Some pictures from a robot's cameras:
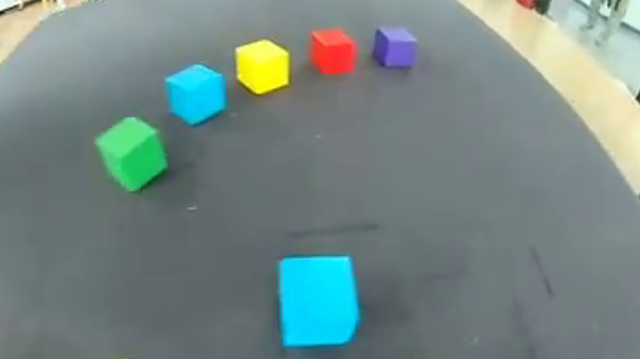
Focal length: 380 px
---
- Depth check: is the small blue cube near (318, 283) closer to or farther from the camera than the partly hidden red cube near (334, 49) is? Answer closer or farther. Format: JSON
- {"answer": "closer"}
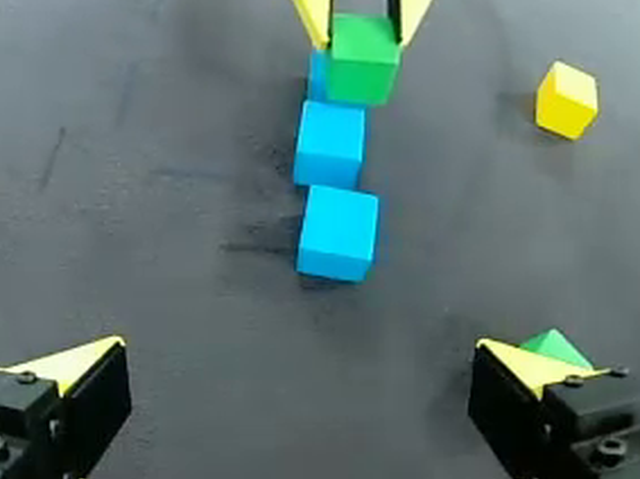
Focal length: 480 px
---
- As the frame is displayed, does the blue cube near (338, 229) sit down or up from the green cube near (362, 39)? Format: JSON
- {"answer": "down"}
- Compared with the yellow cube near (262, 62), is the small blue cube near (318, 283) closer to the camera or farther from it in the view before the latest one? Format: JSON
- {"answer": "closer"}
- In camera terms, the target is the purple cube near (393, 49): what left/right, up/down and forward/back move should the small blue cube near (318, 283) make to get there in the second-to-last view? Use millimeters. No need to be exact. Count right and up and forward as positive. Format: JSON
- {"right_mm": 86, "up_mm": 190, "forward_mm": 155}
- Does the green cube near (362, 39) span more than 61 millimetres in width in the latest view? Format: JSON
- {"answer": false}
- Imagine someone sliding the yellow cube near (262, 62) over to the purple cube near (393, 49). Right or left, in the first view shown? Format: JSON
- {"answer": "right"}
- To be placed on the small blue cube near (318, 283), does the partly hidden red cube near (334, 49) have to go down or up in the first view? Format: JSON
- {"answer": "down"}
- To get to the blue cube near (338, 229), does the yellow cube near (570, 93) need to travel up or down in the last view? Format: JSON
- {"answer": "down"}
